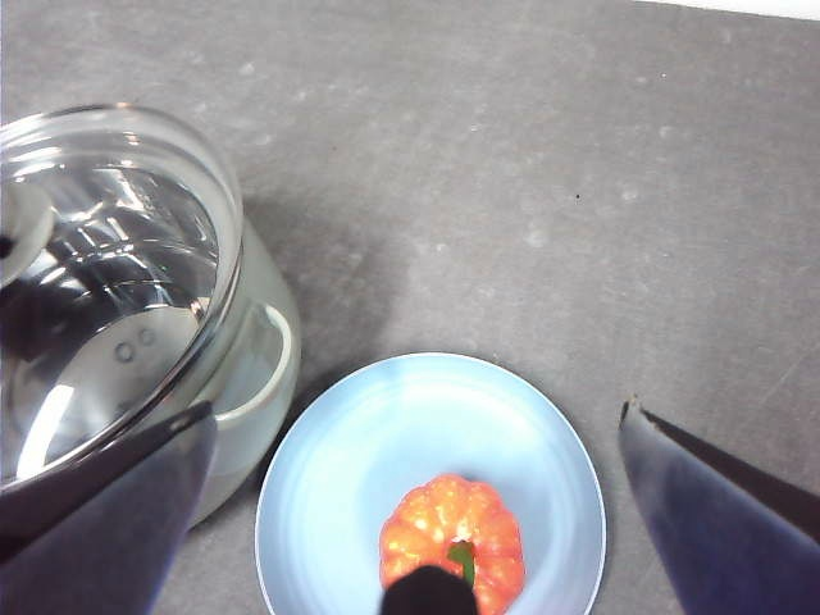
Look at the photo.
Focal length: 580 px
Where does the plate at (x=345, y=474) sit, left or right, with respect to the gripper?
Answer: The plate at (x=345, y=474)? left.
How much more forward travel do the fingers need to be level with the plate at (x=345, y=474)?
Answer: Around 19.1cm to go.
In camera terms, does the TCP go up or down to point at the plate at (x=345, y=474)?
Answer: Move down in the image.
